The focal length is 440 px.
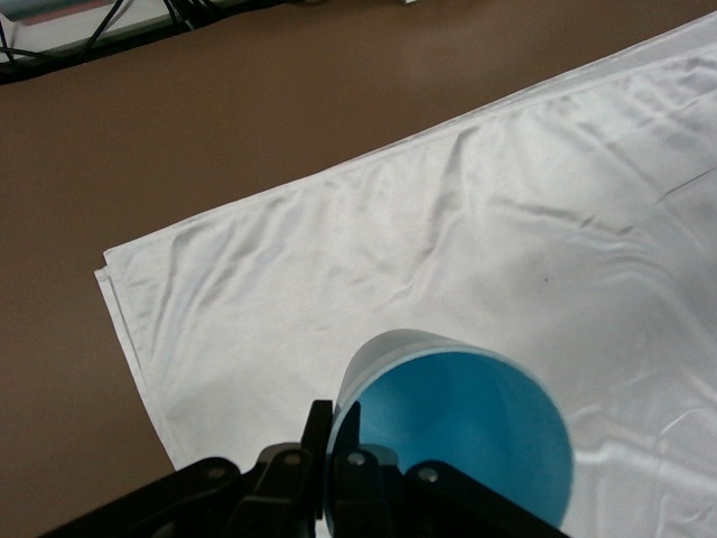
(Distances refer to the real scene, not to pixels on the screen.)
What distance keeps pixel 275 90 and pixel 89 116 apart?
19.2 cm

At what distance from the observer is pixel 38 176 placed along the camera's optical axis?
436 millimetres

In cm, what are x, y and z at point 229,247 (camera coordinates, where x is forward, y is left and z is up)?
(45.0, 13.8, 2.8)

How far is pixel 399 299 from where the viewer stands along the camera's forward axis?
1.528 feet

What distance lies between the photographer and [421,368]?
0.208 metres

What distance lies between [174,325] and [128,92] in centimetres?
24.6

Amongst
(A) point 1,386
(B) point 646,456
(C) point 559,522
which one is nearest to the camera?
(C) point 559,522

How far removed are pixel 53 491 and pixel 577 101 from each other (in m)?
0.693

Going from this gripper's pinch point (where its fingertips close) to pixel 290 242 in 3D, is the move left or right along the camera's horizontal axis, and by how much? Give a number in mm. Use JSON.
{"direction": "left", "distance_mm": 64}

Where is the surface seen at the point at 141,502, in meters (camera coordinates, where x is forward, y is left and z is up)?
(0.097, 0.050, -0.052)

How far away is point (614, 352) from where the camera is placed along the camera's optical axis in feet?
1.601

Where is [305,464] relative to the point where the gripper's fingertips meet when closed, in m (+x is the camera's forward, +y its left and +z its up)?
(-0.049, 0.005, 0.011)

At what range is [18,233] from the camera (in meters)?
0.434

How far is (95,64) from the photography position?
44.4 centimetres

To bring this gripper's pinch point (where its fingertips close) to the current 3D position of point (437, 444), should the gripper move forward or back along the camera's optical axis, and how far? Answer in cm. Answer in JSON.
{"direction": "forward", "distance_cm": 3.7}

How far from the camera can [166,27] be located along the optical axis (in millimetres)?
464

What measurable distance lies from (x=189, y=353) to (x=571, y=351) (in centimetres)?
41.4

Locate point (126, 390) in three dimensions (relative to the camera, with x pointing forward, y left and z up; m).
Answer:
(0.441, 0.241, -0.119)

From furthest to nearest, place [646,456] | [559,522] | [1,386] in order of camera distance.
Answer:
[646,456] > [1,386] > [559,522]

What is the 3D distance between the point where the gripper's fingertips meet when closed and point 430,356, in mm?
64

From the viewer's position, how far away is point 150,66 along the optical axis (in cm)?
44.8

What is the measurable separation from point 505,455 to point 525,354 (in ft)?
1.075

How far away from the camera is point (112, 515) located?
94 mm

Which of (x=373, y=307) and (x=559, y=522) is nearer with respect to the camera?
(x=559, y=522)

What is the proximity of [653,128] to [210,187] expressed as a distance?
1.645 feet

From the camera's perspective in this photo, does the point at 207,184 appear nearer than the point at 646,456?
Yes

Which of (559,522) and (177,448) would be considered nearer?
(559,522)
